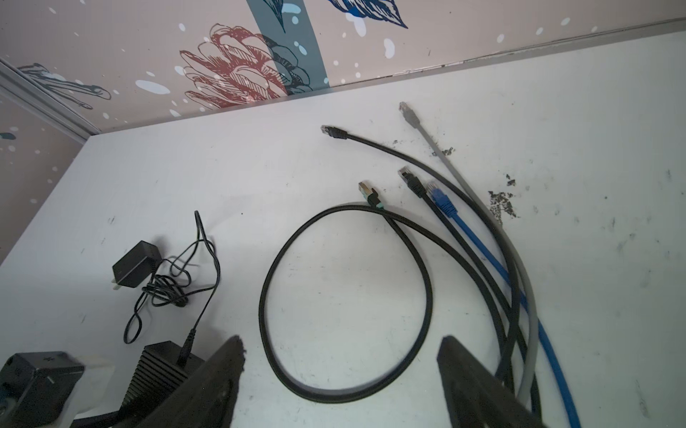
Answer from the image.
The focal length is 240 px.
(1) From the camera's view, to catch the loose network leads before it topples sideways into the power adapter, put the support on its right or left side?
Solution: left
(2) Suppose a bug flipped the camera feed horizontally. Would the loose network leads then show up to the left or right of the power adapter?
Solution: left
